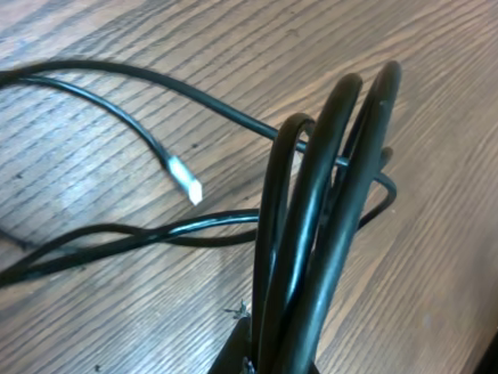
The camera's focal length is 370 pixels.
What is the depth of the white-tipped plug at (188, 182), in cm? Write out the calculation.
Actual size ~ 3.3 cm
Endpoints: (170, 158), (201, 200)
Size in pixels = sqrt((201 - 170)**2 + (200 - 158)**2) = 52 px
Depth = focal length * actual size / size in pixels = 370 * 3.3 / 52 = 23.5 cm
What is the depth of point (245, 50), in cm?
27.0
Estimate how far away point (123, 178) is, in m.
0.22
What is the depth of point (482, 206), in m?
0.43
